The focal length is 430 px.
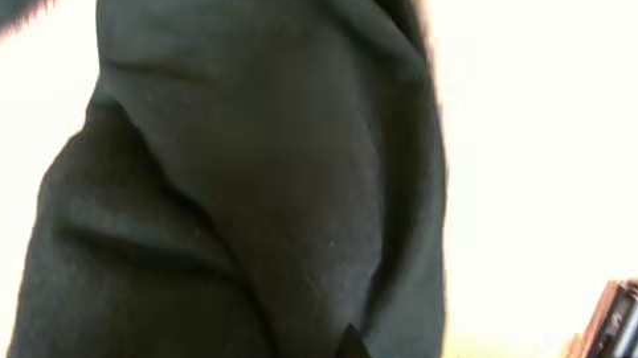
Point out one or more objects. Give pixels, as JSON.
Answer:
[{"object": "black garment", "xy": [242, 218]}]

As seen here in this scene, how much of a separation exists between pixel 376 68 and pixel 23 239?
0.254m

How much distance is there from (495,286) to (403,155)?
0.436 ft

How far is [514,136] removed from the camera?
0.865 feet

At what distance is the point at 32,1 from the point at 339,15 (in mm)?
165

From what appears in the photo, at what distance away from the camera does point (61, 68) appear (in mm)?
239

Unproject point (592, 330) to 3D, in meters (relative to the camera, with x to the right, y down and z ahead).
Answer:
(0.200, 0.111, 0.316)

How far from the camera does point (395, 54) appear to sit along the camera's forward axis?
0.227 m

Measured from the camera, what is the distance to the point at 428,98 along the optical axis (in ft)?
0.785

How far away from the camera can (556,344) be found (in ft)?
1.059

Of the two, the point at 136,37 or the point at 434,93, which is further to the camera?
the point at 434,93

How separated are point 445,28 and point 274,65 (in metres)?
0.100

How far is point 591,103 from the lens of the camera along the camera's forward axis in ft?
0.846

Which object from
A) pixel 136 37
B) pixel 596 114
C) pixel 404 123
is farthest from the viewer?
pixel 596 114

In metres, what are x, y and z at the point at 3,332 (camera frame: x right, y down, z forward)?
(-0.234, 0.114, 0.304)

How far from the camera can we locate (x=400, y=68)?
230mm

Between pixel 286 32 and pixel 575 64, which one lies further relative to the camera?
pixel 575 64

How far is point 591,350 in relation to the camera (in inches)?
12.52
